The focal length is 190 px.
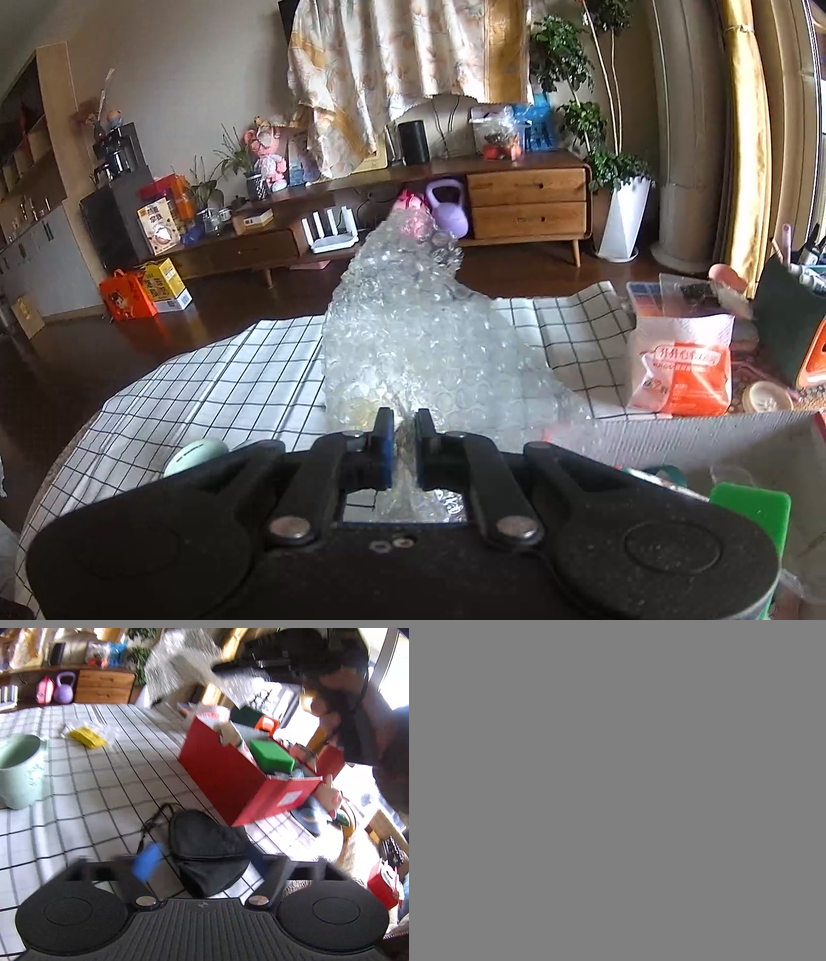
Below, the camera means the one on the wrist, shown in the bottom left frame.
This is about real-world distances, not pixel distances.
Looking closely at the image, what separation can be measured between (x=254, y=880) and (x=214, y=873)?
0.263ft

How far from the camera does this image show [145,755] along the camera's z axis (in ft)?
1.25

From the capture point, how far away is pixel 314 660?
0.395 ft

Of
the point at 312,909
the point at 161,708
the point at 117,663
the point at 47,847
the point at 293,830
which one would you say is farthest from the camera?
the point at 117,663

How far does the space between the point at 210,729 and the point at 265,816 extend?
0.20 metres

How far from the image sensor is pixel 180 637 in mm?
205

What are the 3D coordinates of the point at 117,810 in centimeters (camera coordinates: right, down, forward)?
(-11.9, 1.6, 25.1)

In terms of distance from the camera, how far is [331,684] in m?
0.12

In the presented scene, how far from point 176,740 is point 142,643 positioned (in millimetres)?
1597

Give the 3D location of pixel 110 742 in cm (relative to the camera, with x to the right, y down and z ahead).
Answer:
(-19.7, -12.0, 36.7)

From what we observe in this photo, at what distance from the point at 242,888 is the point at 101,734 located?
0.41 m

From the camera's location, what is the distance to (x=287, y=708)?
2611 mm

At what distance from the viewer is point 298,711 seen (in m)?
2.66

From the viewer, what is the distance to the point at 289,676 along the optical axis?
0.16 meters

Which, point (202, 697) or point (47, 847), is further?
point (202, 697)

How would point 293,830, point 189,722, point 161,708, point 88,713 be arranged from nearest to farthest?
1. point 293,830
2. point 88,713
3. point 189,722
4. point 161,708

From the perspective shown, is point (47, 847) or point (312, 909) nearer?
point (312, 909)

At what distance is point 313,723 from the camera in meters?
2.50

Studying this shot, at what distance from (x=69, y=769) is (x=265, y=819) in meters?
0.38

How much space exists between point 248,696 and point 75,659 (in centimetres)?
187.5

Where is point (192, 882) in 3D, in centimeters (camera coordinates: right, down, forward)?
(-1.0, 9.0, 19.2)

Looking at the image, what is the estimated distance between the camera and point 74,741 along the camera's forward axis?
0.32 meters

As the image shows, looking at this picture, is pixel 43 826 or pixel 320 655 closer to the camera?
pixel 320 655
